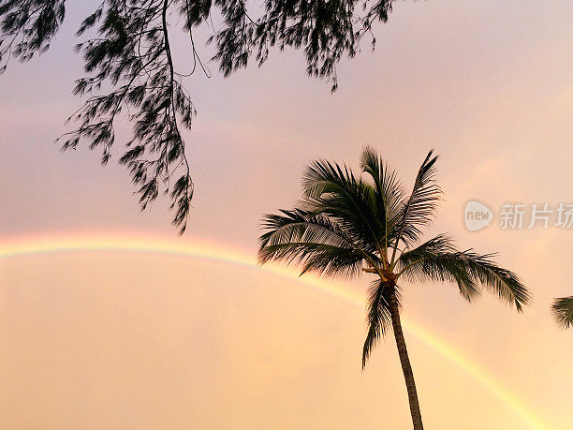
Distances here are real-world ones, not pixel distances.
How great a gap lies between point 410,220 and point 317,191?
217 cm

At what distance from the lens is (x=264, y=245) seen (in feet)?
41.9

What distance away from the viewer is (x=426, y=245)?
12782 mm

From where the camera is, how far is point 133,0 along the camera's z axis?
7.39 m

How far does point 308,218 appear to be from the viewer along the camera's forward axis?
13243mm

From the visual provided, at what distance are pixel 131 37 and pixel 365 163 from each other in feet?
24.1

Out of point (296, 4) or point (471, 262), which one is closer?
point (296, 4)

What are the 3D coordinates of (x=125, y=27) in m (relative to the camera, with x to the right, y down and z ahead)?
(-1.97, -2.29, 7.49)

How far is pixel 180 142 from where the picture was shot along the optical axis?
8.11 m

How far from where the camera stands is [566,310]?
493 inches

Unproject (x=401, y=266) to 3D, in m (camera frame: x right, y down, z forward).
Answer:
(2.47, 1.11, 13.01)

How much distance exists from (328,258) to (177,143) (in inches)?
227

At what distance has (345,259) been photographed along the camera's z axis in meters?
13.0

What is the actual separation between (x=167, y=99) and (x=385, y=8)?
3249 millimetres

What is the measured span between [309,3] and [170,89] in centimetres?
214

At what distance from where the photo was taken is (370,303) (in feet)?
41.6

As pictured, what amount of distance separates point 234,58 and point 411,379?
7374mm

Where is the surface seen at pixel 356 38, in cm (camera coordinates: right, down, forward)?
(98, -248, 854)

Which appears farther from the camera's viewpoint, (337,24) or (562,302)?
(562,302)

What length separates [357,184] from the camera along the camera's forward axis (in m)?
13.5
